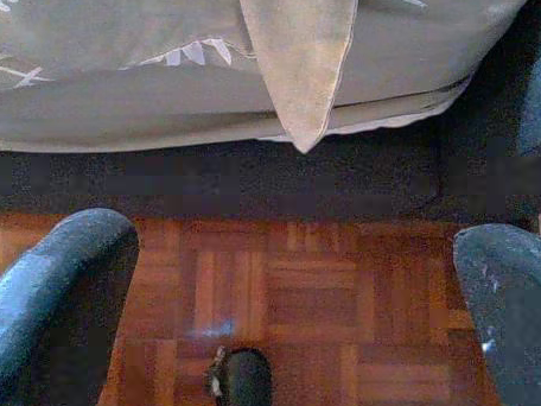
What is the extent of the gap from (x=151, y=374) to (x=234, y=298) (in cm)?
15.7

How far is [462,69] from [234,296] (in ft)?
1.519

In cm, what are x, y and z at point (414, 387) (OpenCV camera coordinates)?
(20.7, 26.4, 67.6)

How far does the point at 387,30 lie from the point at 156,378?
0.573 metres

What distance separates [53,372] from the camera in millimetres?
64

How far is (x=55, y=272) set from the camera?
2.73 inches

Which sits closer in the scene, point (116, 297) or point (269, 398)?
point (116, 297)

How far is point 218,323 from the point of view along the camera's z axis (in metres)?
0.687

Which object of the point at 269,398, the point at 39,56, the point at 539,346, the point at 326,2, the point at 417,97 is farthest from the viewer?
the point at 269,398

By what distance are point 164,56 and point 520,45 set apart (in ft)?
0.724

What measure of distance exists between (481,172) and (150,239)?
0.479 meters

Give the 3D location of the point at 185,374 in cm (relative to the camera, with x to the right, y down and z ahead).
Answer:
(-12.0, 24.3, 67.6)

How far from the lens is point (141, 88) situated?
32.4cm

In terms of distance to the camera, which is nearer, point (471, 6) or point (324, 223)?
point (471, 6)

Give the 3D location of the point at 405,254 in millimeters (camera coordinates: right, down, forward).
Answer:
(200, 76, 703)

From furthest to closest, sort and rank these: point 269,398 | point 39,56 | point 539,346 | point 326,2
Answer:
1. point 269,398
2. point 39,56
3. point 326,2
4. point 539,346

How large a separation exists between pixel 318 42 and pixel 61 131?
0.258 meters

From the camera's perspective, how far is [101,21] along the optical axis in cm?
25.4

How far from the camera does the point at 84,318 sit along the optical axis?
2.87 inches

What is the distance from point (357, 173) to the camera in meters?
0.465

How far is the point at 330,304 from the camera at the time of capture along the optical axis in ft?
2.271

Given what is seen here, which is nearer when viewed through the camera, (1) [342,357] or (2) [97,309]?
(2) [97,309]

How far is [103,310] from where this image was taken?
0.081m
